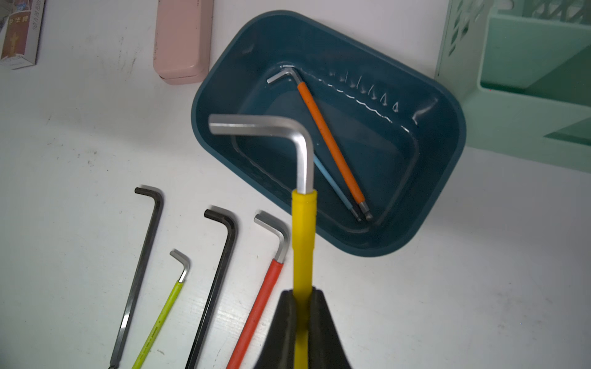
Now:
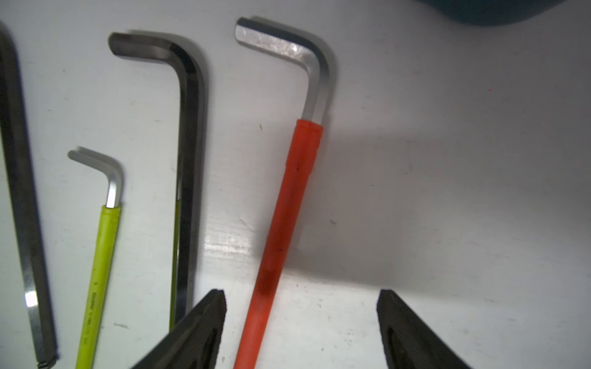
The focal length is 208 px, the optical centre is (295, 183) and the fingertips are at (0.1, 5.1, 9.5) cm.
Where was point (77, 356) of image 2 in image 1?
[132, 366]
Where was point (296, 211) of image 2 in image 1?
[265, 302]
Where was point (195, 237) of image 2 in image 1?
[215, 305]
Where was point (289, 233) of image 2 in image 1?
[261, 313]
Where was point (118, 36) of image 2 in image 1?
[207, 210]
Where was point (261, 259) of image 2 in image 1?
[244, 325]
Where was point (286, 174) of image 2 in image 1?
[264, 282]
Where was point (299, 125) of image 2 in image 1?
[272, 261]
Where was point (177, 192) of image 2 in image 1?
[214, 280]
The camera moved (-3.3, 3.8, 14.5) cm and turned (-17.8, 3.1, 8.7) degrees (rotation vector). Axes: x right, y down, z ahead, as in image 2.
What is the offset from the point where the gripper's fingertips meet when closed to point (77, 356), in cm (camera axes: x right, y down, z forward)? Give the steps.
Same point in image 1: (132, 366)
Lens distortion: small
Corrected for the turn = (132, 366) rotated by (17.8, -3.1, -8.7) degrees = (169, 296)
Shift in x = 169 − 77 = 92 px
Pixels from centre = 169 − 295 = -126 px
Depth = (focal length × move right − pixels from centre × move ahead) / shift = (208 × (-3.3) − (-126) × 14.5) / 92 = (-686.4 − (-1827)) / 92 = 1140.6 / 92 = 12.4 cm
Right of the camera ≈ -13.1 cm
Down from the camera ≈ 9.7 cm
From the fingertips = (right, down, depth) − fingertips = (-13.1, 9.7, 12.4) − (0.1, 5.1, 9.5) = (-13.2, 4.6, 2.9) cm
Between the fingers? no
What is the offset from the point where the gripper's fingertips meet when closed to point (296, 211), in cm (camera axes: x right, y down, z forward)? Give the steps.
Same point in image 1: (265, 302)
Lens distortion: small, but non-square pixels can throw off triangulation
Depth ≈ 11.0 cm
Right of the camera = (x − centre x) × depth / focal length = (296 − 295) × 11.0 / 208 = 0.1 cm
Down from the camera = (y − centre y) × depth / focal length = (211 − 183) × 11.0 / 208 = 1.5 cm
From the fingertips = (right, down, depth) − fingertips = (0.1, 1.5, 11.0) − (0.1, 5.1, 9.5) = (0.0, -3.6, 1.5) cm
Between the fingers? no
